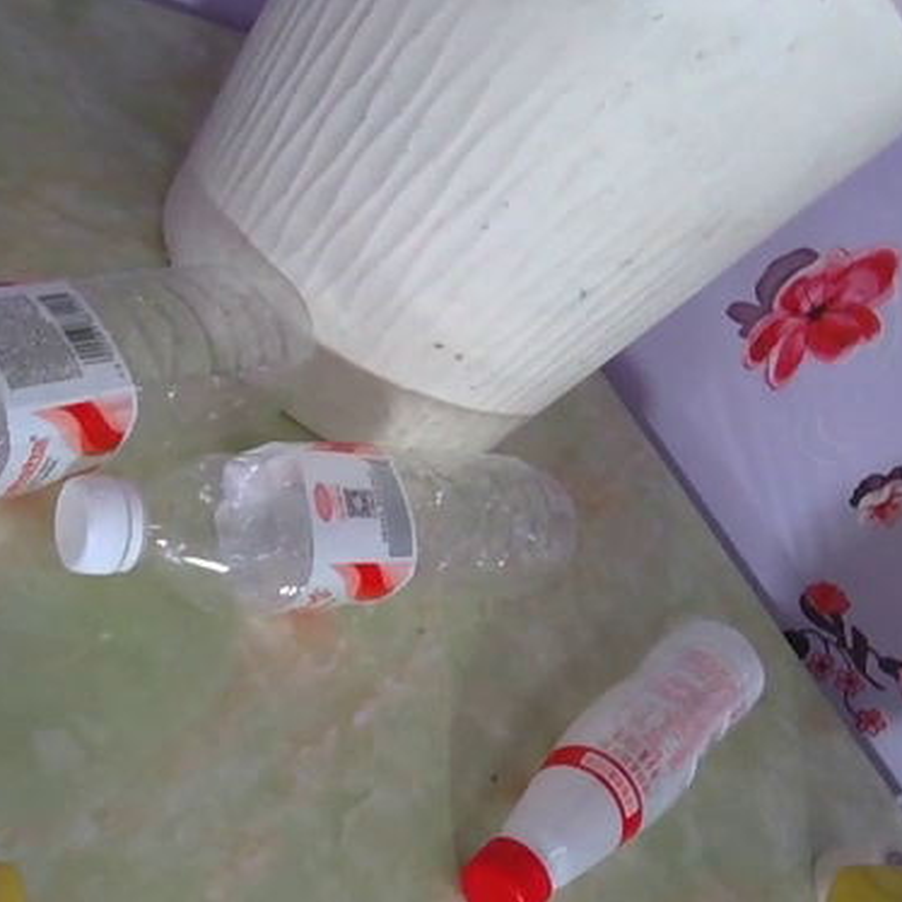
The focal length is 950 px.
**Question:** Is the white-capped bottle at (276,526) over 0.99 inches wide? True or false?
**Answer:** true

**Question:** is the white-capped bottle at (276,526) down or up from the ribbed cream-white round bin at (490,172) in the frame
**Answer:** down

**Question:** Is the ribbed cream-white round bin at (490,172) positioned on the right or on the left of the white-capped bottle at (276,526), as seen in the image?
**Answer:** right

**Question:** Toward which side of the image, left or right, must the labelled bottle at (630,751) move to be horizontally centred?
**Answer:** left

**Question:** which way does the white-capped bottle at (276,526) move in the image to get to the labelled bottle at (630,751), up or down?
**Answer:** down

